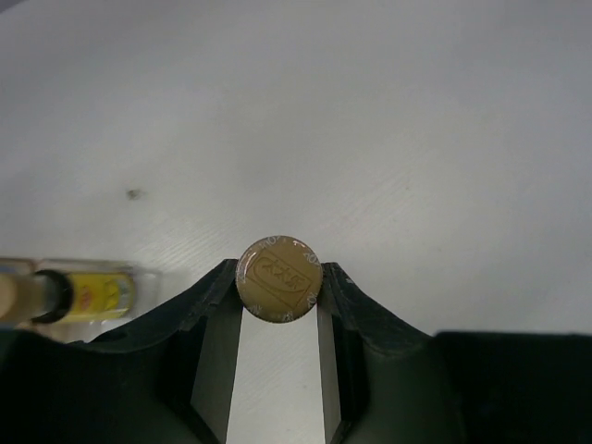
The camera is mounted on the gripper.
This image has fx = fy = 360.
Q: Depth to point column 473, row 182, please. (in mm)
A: 359 mm, roughly.
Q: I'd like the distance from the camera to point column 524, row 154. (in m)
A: It's 0.365 m away.
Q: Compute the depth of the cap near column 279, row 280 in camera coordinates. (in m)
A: Somewhere near 0.116 m.
